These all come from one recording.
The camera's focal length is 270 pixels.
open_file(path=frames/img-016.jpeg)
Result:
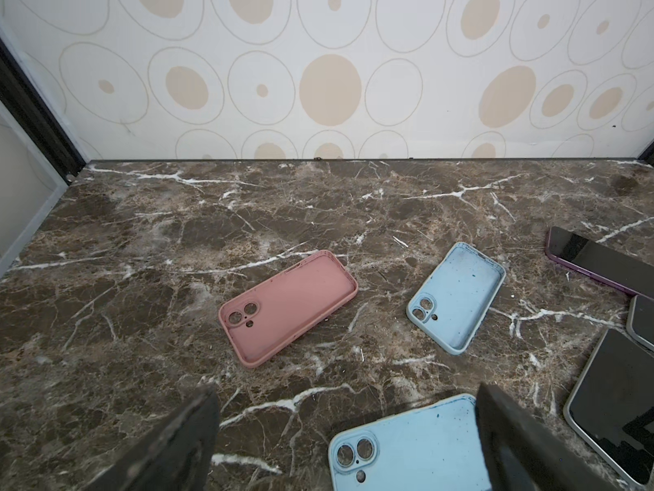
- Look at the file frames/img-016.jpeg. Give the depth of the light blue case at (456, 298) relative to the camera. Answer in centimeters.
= 32.9
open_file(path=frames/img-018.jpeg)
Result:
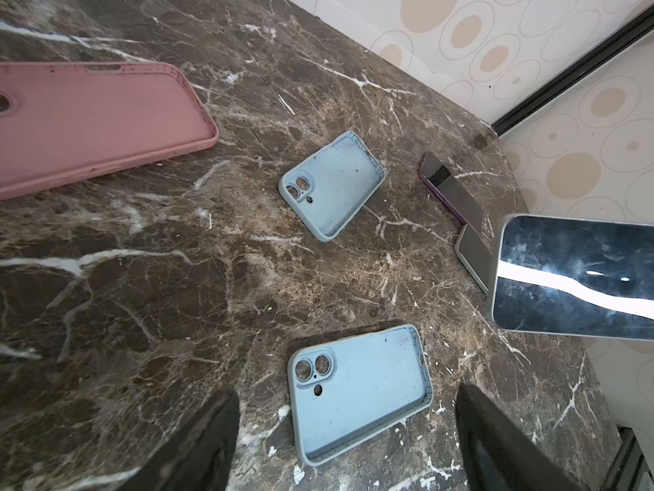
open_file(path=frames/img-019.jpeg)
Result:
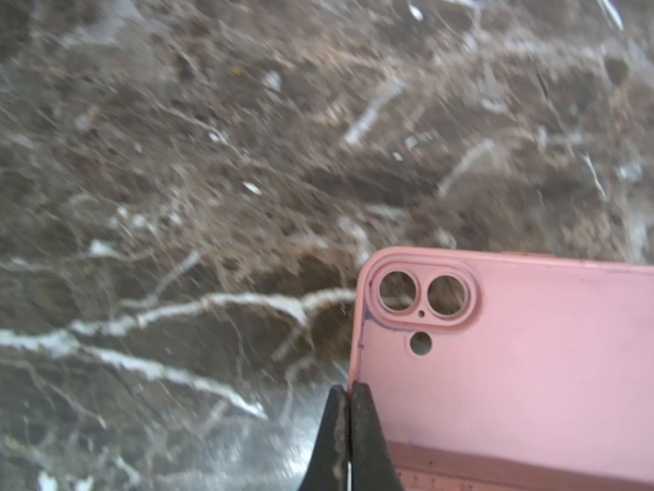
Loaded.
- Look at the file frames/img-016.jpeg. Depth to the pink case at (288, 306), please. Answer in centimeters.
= 31.7
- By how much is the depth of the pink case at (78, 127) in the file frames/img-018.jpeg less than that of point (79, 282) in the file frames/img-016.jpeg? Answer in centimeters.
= 13.6
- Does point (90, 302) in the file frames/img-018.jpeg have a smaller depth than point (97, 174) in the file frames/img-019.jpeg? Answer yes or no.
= no
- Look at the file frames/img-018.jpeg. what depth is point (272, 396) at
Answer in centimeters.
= 20.3
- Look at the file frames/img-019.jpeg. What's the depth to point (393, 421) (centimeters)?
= 9.6
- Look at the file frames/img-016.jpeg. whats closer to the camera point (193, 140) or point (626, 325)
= point (626, 325)
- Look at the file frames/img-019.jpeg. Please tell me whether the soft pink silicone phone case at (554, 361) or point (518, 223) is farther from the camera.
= point (518, 223)
